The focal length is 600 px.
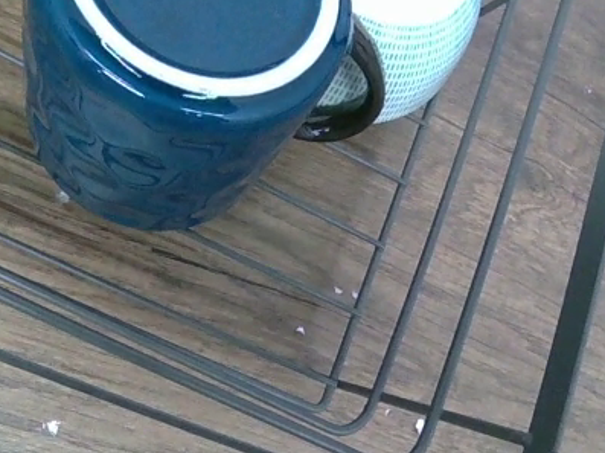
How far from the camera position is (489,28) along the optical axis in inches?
12.93

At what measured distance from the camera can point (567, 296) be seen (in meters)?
0.167

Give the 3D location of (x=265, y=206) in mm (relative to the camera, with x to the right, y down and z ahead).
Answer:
(-16, -8, 255)

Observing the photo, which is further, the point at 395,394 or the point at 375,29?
the point at 395,394

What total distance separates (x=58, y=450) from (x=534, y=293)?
23.1 centimetres

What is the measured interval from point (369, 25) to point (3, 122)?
0.139 m

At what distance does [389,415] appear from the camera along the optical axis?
0.844 ft

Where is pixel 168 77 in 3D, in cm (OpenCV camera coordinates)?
(-3.0, -3.3, 13.5)

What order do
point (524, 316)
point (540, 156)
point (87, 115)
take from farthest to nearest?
point (540, 156) > point (524, 316) > point (87, 115)

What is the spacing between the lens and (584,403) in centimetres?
30.2

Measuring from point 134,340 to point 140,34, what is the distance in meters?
0.124

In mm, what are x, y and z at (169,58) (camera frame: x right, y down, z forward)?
(-30, -38, 137)

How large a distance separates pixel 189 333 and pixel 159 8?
0.425ft

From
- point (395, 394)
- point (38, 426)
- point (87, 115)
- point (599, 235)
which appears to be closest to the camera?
point (87, 115)

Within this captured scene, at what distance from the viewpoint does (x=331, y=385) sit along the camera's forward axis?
22.2 centimetres

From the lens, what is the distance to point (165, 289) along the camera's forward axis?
0.230m

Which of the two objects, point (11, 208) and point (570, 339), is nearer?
point (570, 339)

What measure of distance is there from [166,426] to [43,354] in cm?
5.3

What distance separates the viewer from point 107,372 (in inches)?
8.42

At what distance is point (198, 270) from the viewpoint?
23.7cm

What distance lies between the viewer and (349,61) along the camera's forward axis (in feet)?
0.675
